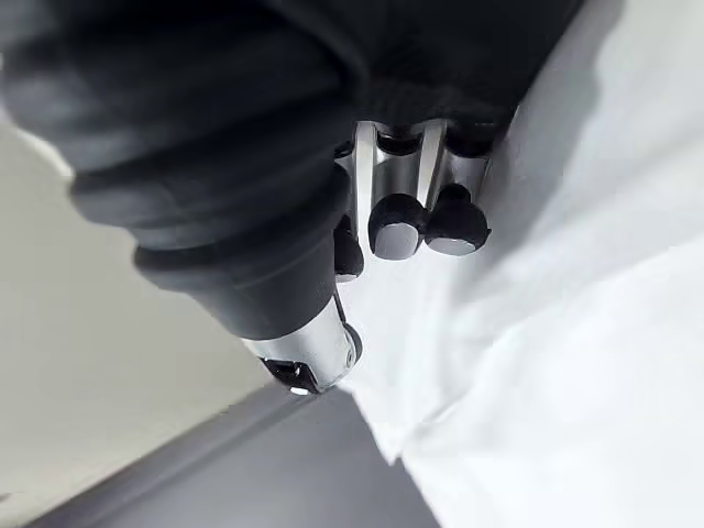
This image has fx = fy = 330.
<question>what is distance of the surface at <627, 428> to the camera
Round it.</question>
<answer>About 12 cm from the camera.</answer>
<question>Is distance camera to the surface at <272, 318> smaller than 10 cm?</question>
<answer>Yes</answer>
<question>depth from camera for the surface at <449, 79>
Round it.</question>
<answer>The camera is 7 cm from the surface at <449, 79>.</answer>
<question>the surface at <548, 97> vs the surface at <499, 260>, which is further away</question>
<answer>That's the surface at <499, 260>.</answer>
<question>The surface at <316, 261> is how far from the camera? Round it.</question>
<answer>Roughly 7 cm from the viewpoint.</answer>
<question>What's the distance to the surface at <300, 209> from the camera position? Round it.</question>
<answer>Around 6 cm.</answer>
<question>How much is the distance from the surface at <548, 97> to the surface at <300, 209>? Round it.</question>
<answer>Close to 7 cm.</answer>
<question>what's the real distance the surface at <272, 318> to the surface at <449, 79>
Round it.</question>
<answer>Close to 7 cm.</answer>
